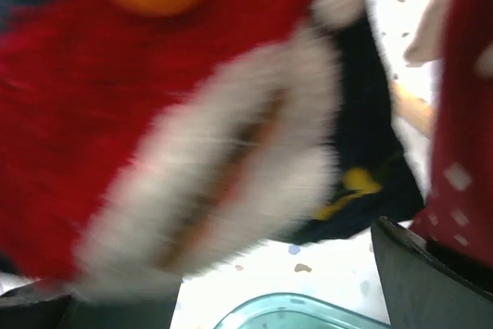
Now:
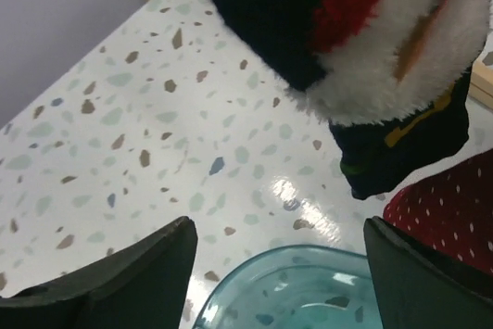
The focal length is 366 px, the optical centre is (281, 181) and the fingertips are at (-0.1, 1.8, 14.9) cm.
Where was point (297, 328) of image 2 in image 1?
out of view
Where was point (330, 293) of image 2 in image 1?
out of view
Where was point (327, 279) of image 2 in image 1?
[317, 321]
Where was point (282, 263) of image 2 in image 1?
[279, 305]
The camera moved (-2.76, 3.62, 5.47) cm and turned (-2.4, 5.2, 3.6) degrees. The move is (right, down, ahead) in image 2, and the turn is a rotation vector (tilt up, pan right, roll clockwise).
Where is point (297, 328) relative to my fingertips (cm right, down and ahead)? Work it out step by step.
Match in image 1: out of view, so can't triangulate
Depth ≈ 30.7 cm
Right of the camera = (x - centre x) * depth / focal length = (297 - 281) * 30.7 / 366 = 1.3 cm
Down from the camera = (y - centre y) * depth / focal length = (328 - 181) * 30.7 / 366 = 12.3 cm
From the fingertips = (right, down, depth) - fingertips = (1.3, 12.3, 30.7) - (-0.1, 1.8, 14.9) = (1.4, 10.5, 15.8) cm
Would the fingertips close on that exact spot? no
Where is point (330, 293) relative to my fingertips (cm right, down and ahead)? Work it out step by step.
Match in image 1: out of view, so can't triangulate
Depth ≈ 31.0 cm
Right of the camera = (x - centre x) * depth / focal length = (330 - 281) * 31.0 / 366 = 4.2 cm
Down from the camera = (y - centre y) * depth / focal length = (293 - 181) * 31.0 / 366 = 9.5 cm
From the fingertips = (right, down, depth) - fingertips = (4.2, 9.5, 31.0) - (-0.1, 1.8, 14.9) = (4.3, 7.7, 16.1) cm
Would the fingertips close on that exact spot? no
